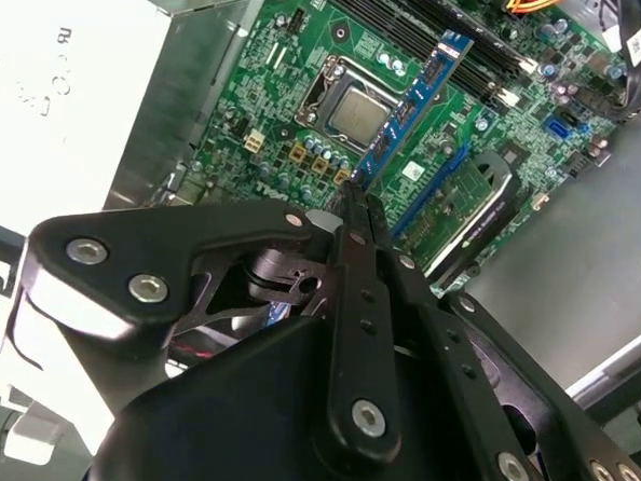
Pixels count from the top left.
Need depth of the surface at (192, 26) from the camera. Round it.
17 cm.
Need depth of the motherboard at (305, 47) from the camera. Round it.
27 cm.
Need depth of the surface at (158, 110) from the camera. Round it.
18 cm.
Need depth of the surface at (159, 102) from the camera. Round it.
18 cm.
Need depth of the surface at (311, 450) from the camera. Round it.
6 cm.
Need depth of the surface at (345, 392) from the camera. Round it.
7 cm.
